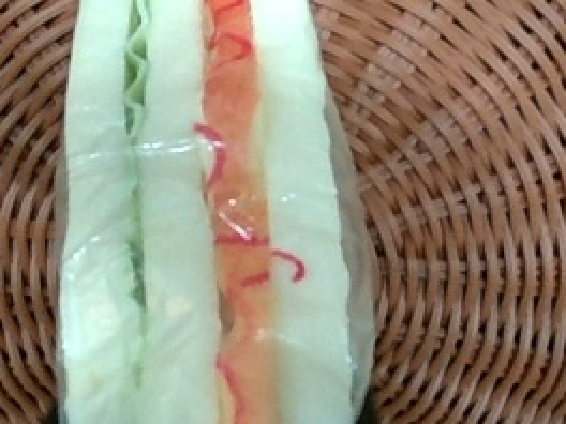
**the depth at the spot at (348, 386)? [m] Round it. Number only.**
0.13

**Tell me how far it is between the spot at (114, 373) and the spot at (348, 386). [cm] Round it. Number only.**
4

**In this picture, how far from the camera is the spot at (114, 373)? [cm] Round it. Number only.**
13

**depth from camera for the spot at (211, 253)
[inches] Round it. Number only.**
5

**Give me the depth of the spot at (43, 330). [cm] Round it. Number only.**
23

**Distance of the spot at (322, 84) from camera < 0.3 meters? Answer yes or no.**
Yes

